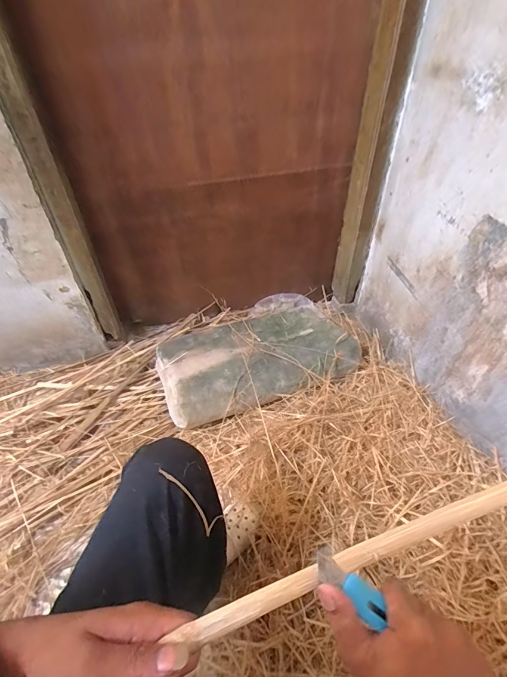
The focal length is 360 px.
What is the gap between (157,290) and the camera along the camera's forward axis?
52.78 inches

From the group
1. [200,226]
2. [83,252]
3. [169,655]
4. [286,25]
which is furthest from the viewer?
[200,226]

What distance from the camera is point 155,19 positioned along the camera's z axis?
86.6cm

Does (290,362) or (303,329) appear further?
(303,329)

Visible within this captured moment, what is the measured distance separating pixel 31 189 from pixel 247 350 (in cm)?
68.9

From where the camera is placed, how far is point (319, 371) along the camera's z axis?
3.462 feet

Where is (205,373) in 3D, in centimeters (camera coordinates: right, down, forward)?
(-13.9, 10.4, 103.8)

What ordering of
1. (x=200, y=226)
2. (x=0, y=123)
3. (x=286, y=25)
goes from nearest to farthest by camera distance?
(x=0, y=123)
(x=286, y=25)
(x=200, y=226)

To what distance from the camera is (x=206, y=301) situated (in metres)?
1.384

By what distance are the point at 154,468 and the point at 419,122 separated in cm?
97.5

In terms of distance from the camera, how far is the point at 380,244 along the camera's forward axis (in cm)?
114.8

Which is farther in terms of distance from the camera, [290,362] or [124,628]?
[290,362]

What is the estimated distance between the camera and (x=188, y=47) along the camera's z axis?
906 mm

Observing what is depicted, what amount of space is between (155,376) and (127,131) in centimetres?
72.7

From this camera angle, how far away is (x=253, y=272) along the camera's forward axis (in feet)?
4.427

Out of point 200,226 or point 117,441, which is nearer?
point 117,441

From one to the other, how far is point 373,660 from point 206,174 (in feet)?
3.925

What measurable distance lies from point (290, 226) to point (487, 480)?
91.3 centimetres

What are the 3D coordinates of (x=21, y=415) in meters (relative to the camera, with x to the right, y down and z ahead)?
(-0.676, 0.227, 1.037)

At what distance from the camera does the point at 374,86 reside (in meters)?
0.967

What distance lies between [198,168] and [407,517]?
1.102 metres

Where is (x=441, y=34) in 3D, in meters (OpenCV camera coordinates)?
(0.393, -0.631, 0.801)

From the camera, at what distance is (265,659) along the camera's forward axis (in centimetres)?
62.3
